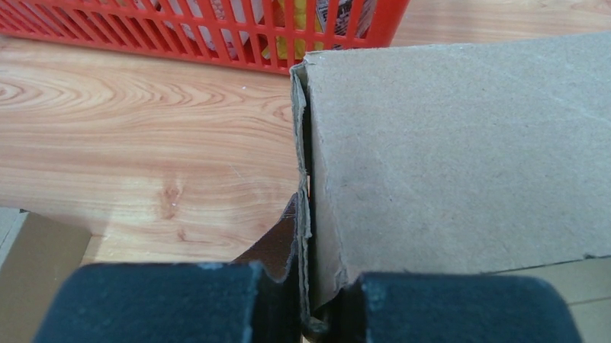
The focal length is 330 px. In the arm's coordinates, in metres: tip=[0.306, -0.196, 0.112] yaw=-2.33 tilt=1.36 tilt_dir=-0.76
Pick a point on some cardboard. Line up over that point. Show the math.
Cardboard: pixel (36, 247)
Going straight down, the gripper lands at: (312, 201)
Offset right in the picture ≈ -0.166 m
Offset up in the picture ≈ -0.009 m
Picture right, in the arm's axes = (cos(yaw), sin(yaw)) = (cos(-2.33), sin(-2.33)) = (-0.688, -0.725)
Picture up, in the arm's axes = (-sin(yaw), cos(yaw)) = (0.725, -0.688)
Move = offset right × picture right + offset up × picture up = -0.166 × (-0.688, -0.725) + (-0.009) × (0.725, -0.688) = (0.108, 0.127) m
New position = tip + move = (0.306, -0.196) + (0.108, 0.127) = (0.414, -0.069) m
Length of the move = √(0.108² + 0.127²) = 0.167 m
Lined up to begin with (within 0.02 m)? 0.167 ≥ 0.02, so no
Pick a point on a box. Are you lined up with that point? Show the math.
Box: pixel (465, 139)
Going straight down, the gripper lands at: (312, 201)
Offset right in the picture ≈ 0.042 m
Offset up in the picture ≈ -0.005 m (measured in the arm's xy plane; from this camera angle, the point appears above the landing spot)
Picture right, in the arm's axes = (cos(yaw), sin(yaw)) = (cos(-2.33), sin(-2.33)) = (-0.688, -0.725)
Picture up, in the arm's axes = (-sin(yaw), cos(yaw)) = (0.725, -0.688)
Move = offset right × picture right + offset up × picture up = 0.042 × (-0.688, -0.725) + (-0.005) × (0.725, -0.688) = (-0.033, -0.027) m
New position = tip + move = (0.306, -0.196) + (-0.033, -0.027) = (0.273, -0.223) m
Length of the move = √((-0.033)² + (-0.027)²) = 0.043 m
Lined up (within 0.02 m)? 0.043 ≥ 0.02, so no
